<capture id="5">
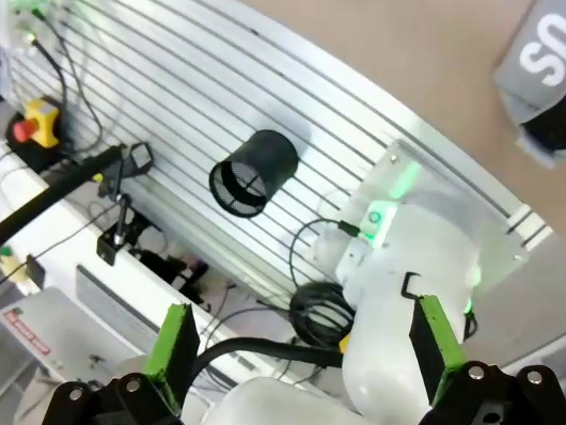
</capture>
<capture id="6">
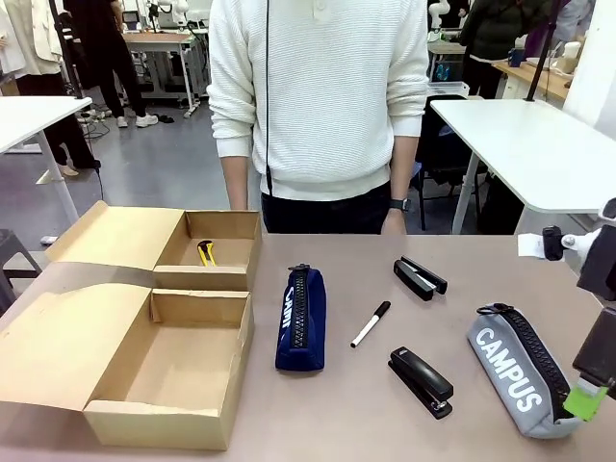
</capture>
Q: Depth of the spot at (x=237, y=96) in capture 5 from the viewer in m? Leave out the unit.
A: 0.512
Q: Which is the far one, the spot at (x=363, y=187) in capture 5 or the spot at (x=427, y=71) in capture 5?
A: spot at (x=363, y=187) in capture 5
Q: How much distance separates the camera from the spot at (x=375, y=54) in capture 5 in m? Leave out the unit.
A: 0.277
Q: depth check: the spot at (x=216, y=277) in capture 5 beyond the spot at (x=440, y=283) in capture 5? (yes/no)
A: Yes.
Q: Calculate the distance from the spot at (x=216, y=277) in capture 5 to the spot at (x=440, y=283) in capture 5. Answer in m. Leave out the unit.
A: 0.466
